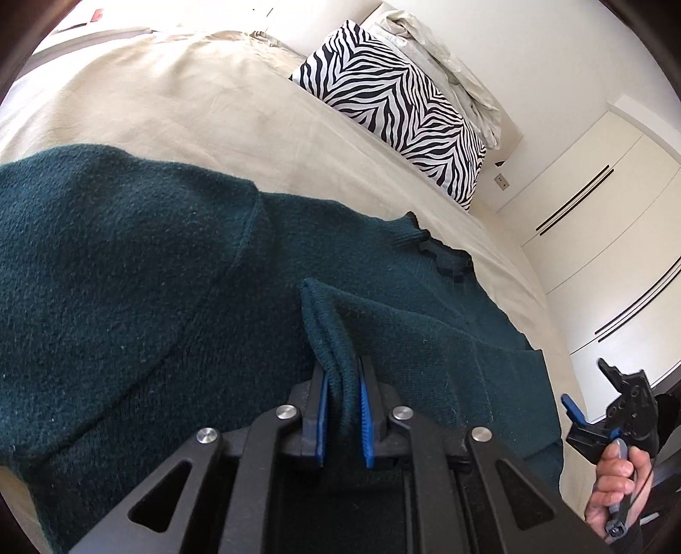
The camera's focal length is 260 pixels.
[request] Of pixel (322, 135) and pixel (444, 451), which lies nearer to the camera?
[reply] Pixel (444, 451)
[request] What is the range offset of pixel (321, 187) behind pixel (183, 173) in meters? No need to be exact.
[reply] ~0.10 m
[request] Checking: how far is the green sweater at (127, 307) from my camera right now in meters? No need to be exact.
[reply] ~0.06 m
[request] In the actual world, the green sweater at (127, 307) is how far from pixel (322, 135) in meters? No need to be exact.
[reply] ~0.30 m
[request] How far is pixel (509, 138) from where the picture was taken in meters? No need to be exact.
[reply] ~1.41 m
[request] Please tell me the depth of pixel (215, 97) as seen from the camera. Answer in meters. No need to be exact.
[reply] ~0.19 m
